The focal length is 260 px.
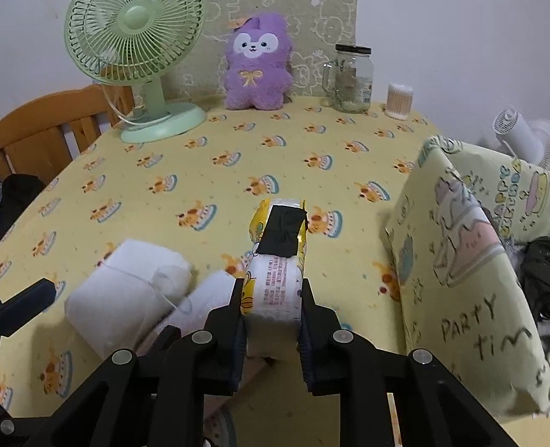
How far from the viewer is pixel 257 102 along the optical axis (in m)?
0.480

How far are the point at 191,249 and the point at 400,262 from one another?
0.164 m

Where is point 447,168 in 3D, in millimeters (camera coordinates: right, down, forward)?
(89, -28, 112)

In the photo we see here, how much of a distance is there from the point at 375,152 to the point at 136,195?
32.1 centimetres

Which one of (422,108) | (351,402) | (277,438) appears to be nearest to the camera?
(351,402)

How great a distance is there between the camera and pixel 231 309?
95 mm

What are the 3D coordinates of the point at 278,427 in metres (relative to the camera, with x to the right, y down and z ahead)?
(0.002, 0.110, 0.110)

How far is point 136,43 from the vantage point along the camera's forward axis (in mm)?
264

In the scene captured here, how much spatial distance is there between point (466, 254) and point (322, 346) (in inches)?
2.73

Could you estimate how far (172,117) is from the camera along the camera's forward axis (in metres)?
0.425

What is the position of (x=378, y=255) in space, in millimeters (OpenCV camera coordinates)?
(85, 26, 203)

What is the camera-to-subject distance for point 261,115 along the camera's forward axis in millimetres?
464

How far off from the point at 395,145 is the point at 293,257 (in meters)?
0.341

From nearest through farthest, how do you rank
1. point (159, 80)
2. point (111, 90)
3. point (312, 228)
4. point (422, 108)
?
point (312, 228) < point (159, 80) < point (111, 90) < point (422, 108)

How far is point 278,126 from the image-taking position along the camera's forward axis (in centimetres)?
41.4

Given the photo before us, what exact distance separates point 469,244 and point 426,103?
66.1 cm

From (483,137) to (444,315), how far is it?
2.709 feet

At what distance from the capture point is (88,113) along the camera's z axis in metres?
0.551

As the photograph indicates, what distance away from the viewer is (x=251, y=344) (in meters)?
0.103

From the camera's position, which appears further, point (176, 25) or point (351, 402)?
point (176, 25)

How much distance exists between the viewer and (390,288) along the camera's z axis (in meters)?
0.178

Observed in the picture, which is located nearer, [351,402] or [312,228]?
[351,402]

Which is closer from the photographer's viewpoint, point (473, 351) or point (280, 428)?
point (473, 351)
